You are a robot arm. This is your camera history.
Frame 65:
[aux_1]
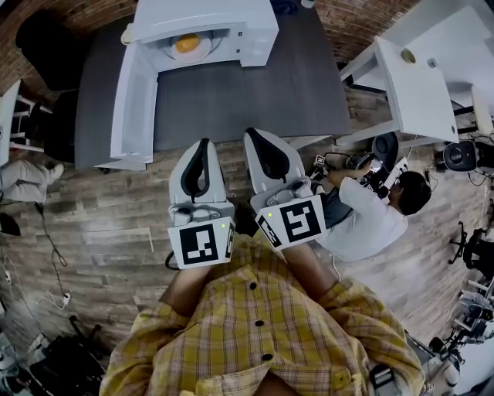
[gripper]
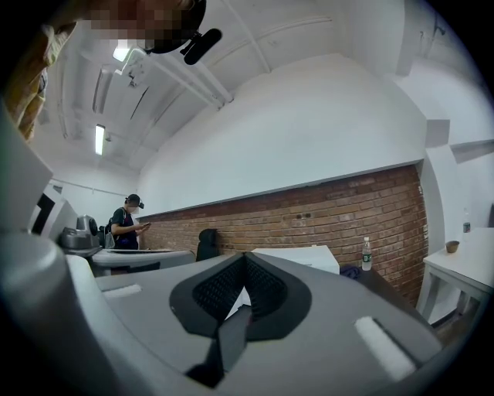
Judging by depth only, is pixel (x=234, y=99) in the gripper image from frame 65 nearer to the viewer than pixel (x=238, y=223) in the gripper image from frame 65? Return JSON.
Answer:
{"estimate": false}
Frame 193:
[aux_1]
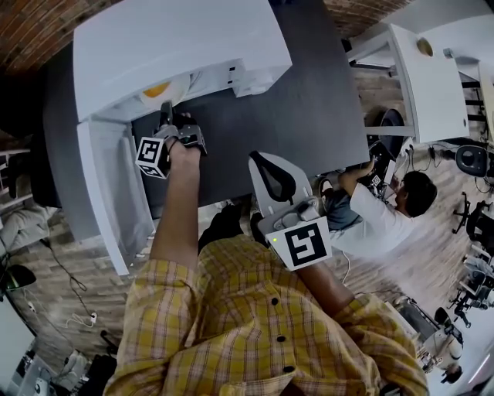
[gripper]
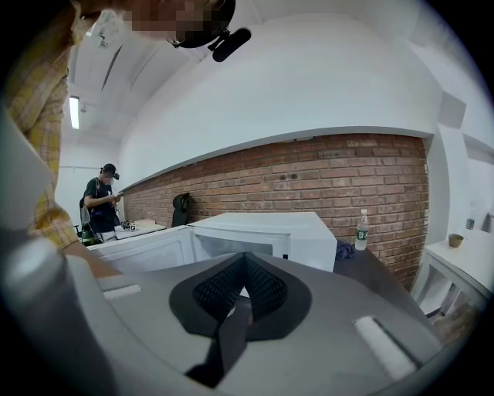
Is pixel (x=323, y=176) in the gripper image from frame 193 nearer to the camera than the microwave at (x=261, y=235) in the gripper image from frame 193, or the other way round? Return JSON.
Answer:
{"estimate": "microwave at (x=261, y=235) in the gripper image from frame 193"}
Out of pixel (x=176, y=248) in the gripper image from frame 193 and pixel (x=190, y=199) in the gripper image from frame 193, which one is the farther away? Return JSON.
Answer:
{"estimate": "pixel (x=190, y=199) in the gripper image from frame 193"}
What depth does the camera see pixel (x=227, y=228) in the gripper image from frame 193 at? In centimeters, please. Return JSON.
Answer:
{"estimate_cm": 35}
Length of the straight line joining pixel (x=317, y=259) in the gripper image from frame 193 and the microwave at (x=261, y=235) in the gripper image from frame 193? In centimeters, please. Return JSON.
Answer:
{"estimate_cm": 14}
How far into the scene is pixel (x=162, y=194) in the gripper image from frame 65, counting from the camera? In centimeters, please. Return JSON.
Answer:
{"estimate_cm": 186}
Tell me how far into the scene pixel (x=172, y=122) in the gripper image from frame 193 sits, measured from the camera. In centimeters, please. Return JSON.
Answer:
{"estimate_cm": 104}
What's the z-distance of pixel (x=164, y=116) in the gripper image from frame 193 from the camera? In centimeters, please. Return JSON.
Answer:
{"estimate_cm": 114}
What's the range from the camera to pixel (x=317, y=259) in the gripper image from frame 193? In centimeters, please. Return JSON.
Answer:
{"estimate_cm": 21}
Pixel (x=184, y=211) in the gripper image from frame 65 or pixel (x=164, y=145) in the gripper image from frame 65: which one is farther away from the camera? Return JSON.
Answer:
{"estimate": "pixel (x=164, y=145) in the gripper image from frame 65"}
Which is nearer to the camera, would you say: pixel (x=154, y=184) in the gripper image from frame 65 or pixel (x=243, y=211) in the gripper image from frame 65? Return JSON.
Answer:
{"estimate": "pixel (x=243, y=211) in the gripper image from frame 65"}
